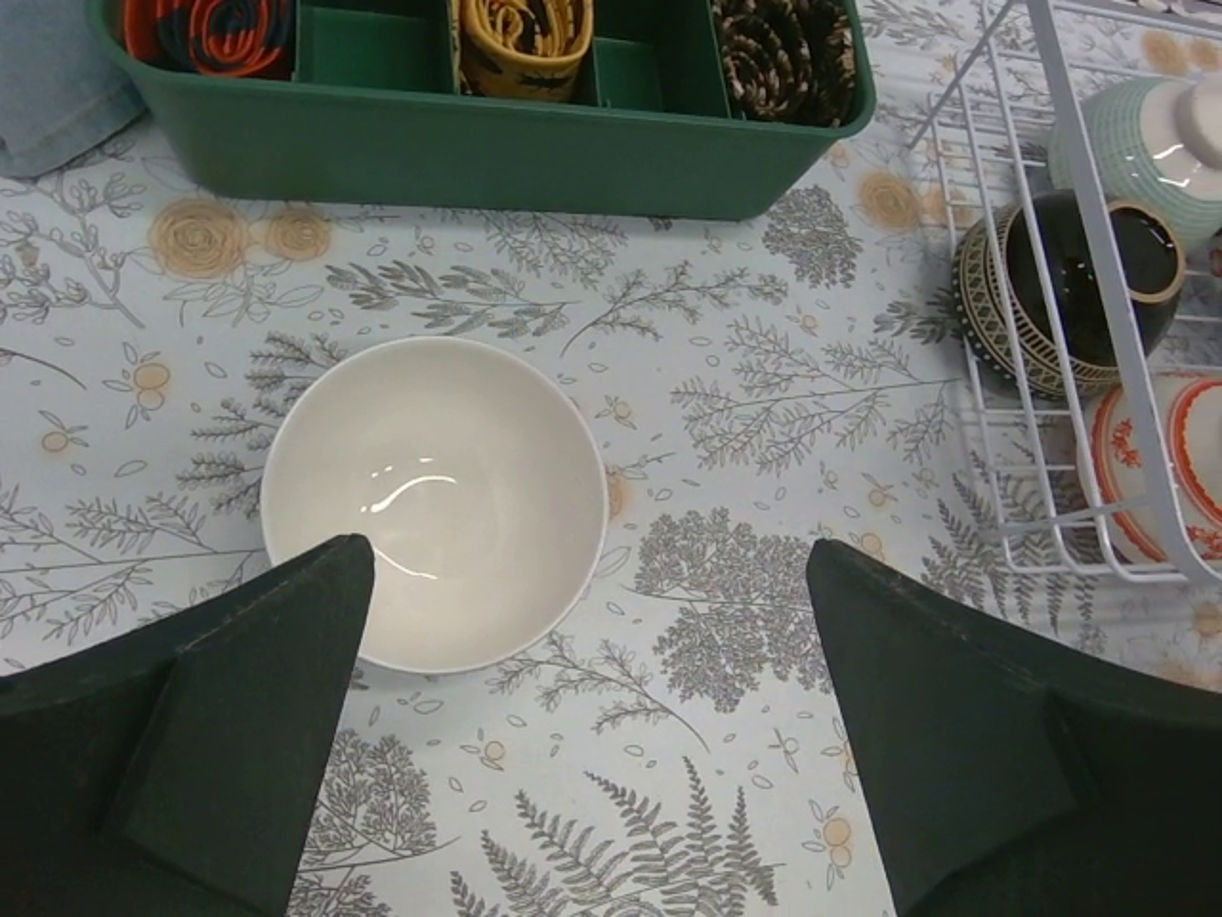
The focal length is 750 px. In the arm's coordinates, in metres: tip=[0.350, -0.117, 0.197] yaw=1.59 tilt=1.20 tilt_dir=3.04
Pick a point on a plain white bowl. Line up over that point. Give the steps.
Plain white bowl: pixel (434, 501)
Spot straight below the gripper: (490, 623)
Offset right in the image ≈ -0.021 m
Offset up in the image ≈ 0.052 m
Image right, in the arm's axes = (cos(yaw), sin(yaw)) = (cos(1.59), sin(1.59)) = (-0.019, 1.000)
Image up, in the arm's axes = (-sin(yaw), cos(yaw)) = (-1.000, -0.019)
Move = offset right × image right + offset up × image up = -0.021 × (-0.019, 1.000) + 0.052 × (-1.000, -0.019) = (-0.052, -0.022) m
New position = tip + move = (0.350, -0.117) + (-0.052, -0.022) = (0.298, -0.139) m
Length of the move = √((-0.052)² + (-0.022)²) = 0.056 m
Lined up before the move (within 0.02 m)? 0.056 ≥ 0.02, so no
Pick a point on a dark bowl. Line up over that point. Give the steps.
Dark bowl: pixel (1070, 277)
Spot straight below the gripper: (490, 623)
Offset right in the image ≈ 0.254 m
Offset up in the image ≈ 0.158 m
Image right, in the arm's axes = (cos(yaw), sin(yaw)) = (cos(1.59), sin(1.59)) = (-0.019, 1.000)
Image up, in the arm's axes = (-sin(yaw), cos(yaw)) = (-1.000, -0.019)
Move = offset right × image right + offset up × image up = 0.254 × (-0.019, 1.000) + 0.158 × (-1.000, -0.019) = (-0.163, 0.251) m
New position = tip + move = (0.350, -0.117) + (-0.163, 0.251) = (0.187, 0.134) m
Length of the move = √((-0.163)² + 0.251²) = 0.299 m
Lined up before the move (within 0.02 m)? 0.299 ≥ 0.02, so no
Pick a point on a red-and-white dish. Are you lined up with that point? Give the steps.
Red-and-white dish: pixel (1201, 436)
Spot straight below the gripper: (490, 623)
Offset right in the image ≈ 0.324 m
Offset up in the image ≈ 0.091 m
Image right, in the arm's axes = (cos(yaw), sin(yaw)) = (cos(1.59), sin(1.59)) = (-0.019, 1.000)
Image up, in the arm's axes = (-sin(yaw), cos(yaw)) = (-1.000, -0.019)
Move = offset right × image right + offset up × image up = 0.324 × (-0.019, 1.000) + 0.091 × (-1.000, -0.019) = (-0.097, 0.322) m
New position = tip + move = (0.350, -0.117) + (-0.097, 0.322) = (0.253, 0.205) m
Length of the move = √((-0.097)² + 0.322²) = 0.336 m
Lined up (within 0.02 m)? 0.336 ≥ 0.02, so no
